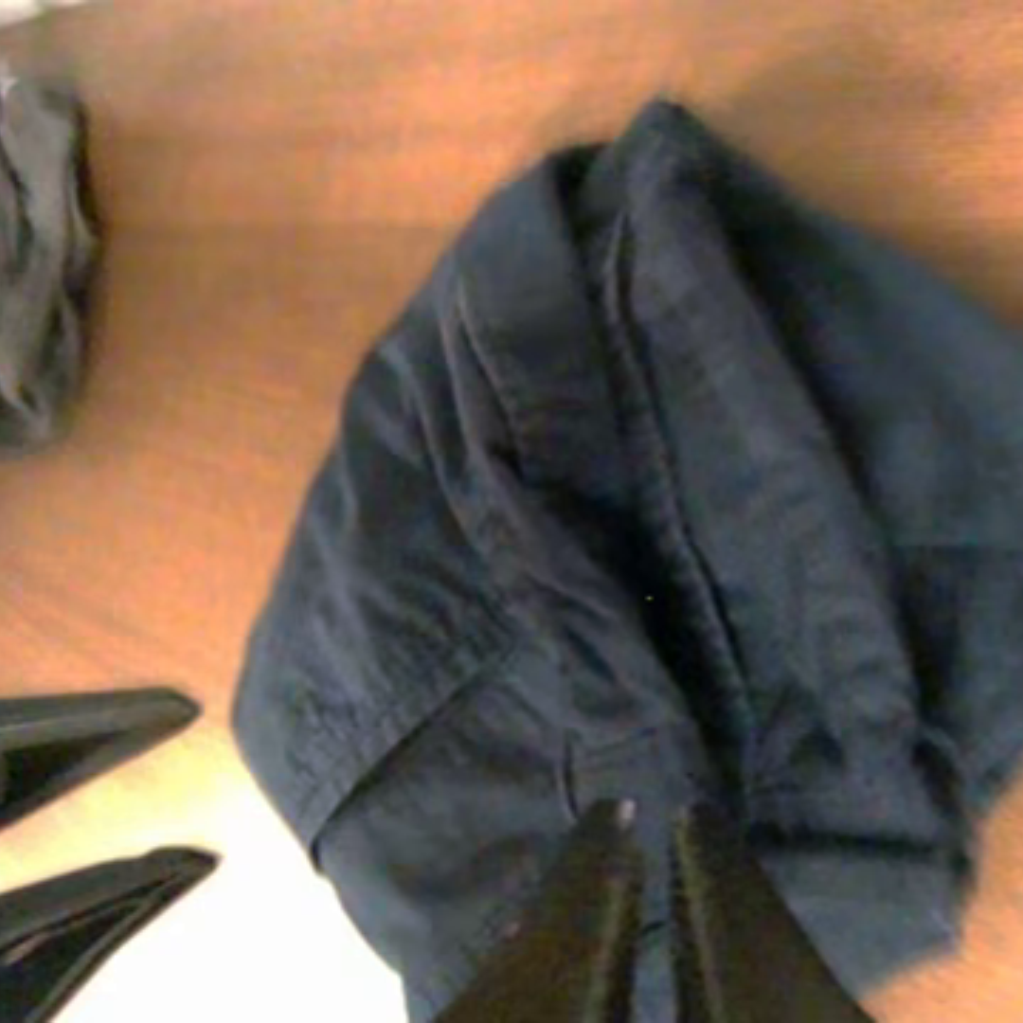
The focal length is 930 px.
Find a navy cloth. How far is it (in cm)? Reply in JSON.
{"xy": [737, 535], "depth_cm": 26.1}
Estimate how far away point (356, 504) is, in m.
0.316
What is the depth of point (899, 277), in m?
0.252
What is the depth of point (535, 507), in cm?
28.1
